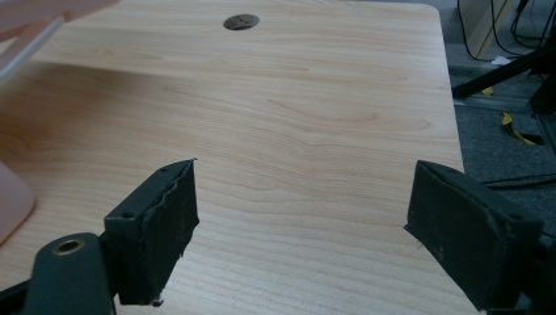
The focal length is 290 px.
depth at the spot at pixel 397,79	11.1 inches
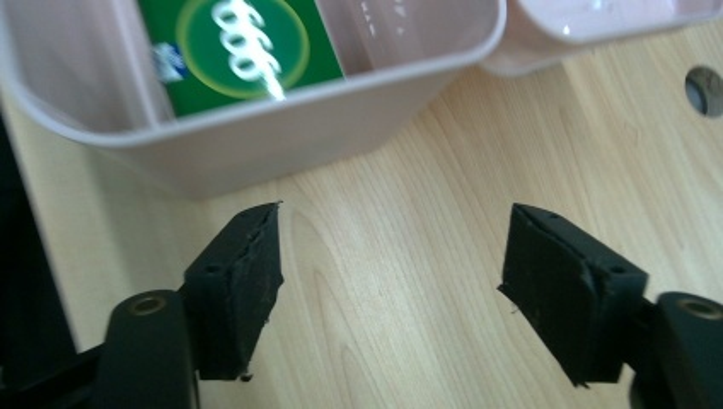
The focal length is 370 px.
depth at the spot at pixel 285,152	7.0 inches
